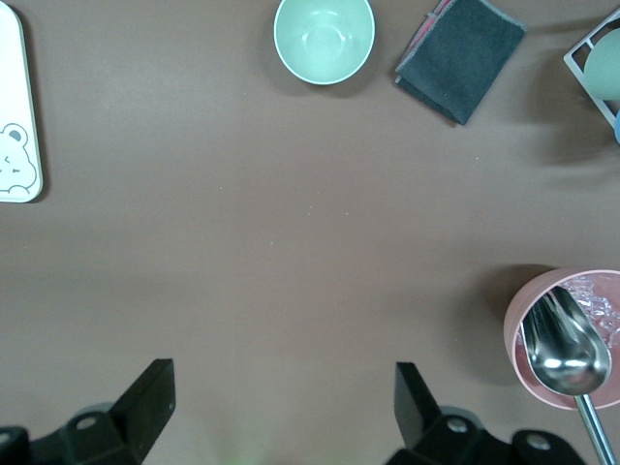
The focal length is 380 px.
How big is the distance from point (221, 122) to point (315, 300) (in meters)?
0.293

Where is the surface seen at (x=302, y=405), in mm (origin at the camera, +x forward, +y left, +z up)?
(610, 16, -280)

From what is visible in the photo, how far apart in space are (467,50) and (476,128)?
0.100 metres

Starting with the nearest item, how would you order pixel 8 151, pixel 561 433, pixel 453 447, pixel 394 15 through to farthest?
1. pixel 453 447
2. pixel 394 15
3. pixel 8 151
4. pixel 561 433

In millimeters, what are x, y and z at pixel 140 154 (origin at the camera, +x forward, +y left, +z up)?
(533, 245, 114)

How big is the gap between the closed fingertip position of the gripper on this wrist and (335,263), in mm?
397

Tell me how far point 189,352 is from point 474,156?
52.1 centimetres

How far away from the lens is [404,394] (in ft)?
0.427

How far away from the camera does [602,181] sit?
52.1cm

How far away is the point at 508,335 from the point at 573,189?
22.8cm

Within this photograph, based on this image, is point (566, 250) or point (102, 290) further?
point (102, 290)

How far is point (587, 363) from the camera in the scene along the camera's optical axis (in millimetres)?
489

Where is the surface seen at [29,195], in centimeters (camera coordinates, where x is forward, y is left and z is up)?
(54.5, 41.5, 5.7)

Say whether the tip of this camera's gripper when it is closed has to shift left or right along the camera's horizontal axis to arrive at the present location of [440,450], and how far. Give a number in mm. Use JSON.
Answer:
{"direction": "right", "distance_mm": 43}

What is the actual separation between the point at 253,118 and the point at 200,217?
0.532ft

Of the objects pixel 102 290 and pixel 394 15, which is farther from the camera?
pixel 102 290

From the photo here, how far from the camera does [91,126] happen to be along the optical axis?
52.7 centimetres

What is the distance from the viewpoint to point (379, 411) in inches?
23.92

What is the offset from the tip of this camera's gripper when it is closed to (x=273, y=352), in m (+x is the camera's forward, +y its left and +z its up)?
(0.428, 0.050, -0.127)

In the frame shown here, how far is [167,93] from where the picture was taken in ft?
1.689

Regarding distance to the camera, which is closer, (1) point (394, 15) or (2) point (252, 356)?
(1) point (394, 15)

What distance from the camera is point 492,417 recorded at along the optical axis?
1.979 ft

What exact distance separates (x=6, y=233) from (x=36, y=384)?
0.255 meters

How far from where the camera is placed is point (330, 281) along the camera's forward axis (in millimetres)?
564

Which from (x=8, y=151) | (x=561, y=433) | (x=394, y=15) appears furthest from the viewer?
(x=561, y=433)

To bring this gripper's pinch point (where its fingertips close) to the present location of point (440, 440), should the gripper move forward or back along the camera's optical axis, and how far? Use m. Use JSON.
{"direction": "back", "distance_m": 0.065}

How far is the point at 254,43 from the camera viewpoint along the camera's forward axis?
49.8cm
